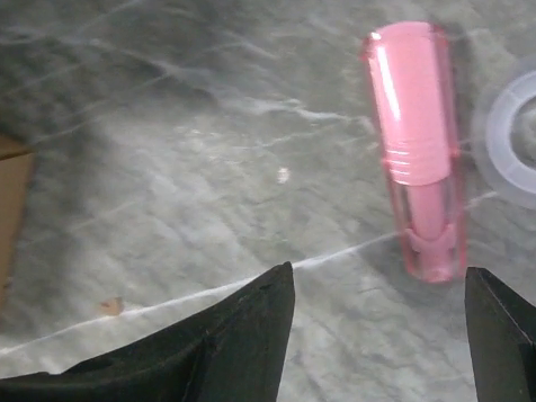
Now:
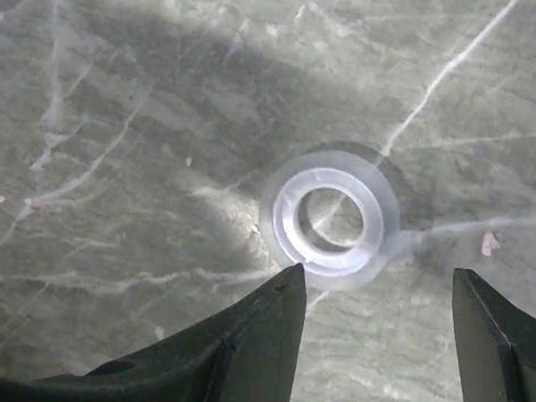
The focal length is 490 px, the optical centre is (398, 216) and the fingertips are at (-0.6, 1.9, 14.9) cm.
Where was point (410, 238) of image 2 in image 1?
out of view
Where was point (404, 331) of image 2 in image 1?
out of view
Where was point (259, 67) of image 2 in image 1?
out of view
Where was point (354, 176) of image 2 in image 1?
out of view
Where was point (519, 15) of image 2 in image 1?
out of view
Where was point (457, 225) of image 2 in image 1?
out of view
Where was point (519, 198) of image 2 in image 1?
out of view
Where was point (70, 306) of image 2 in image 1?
[185, 110]
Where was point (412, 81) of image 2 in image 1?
out of view
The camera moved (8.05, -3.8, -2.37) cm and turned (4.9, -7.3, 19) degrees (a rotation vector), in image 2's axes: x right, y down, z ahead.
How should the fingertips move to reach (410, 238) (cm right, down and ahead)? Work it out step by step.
Same point in image 1: out of view, so can't triangulate
Estimated depth ≈ 17.7 cm
Right of the camera = (x - centre x) × depth / focal length = (410 - 398) × 17.7 / 490 = 0.4 cm
Down from the camera = (y - centre y) × depth / focal length = (238 - 216) × 17.7 / 490 = 0.8 cm
Offset = (right, down, depth) - fingertips = (0.4, 0.8, 17.7) - (-0.6, 1.9, 14.9) = (1.0, -1.1, 2.8) cm
Between the fingers? no
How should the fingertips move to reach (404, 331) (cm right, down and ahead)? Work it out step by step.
Same point in image 1: out of view, so can't triangulate
Estimated depth ≈ 18.6 cm
Right of the camera = (x - centre x) × depth / focal length = (404 - 398) × 18.6 / 490 = 0.2 cm
Down from the camera = (y - centre y) × depth / focal length = (331 - 216) × 18.6 / 490 = 4.4 cm
Offset = (right, down, depth) - fingertips = (0.2, 4.4, 18.6) - (-0.6, 1.9, 14.9) = (0.8, 2.5, 3.7) cm
Between the fingers? no
